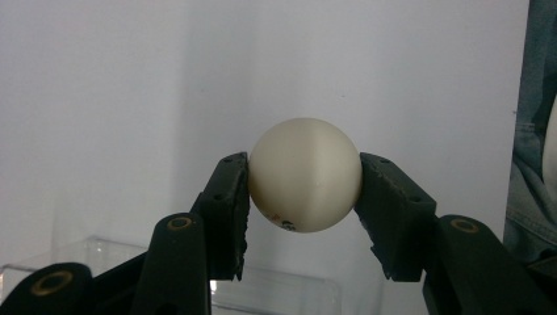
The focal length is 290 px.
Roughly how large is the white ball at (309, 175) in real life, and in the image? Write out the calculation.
Real span ≈ 3.5 cm
Edge pixels: (248, 175), (364, 175)
Span in pixels = 364 - 248 = 116 px
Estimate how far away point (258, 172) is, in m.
0.083
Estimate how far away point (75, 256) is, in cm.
29.6
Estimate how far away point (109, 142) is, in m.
0.284
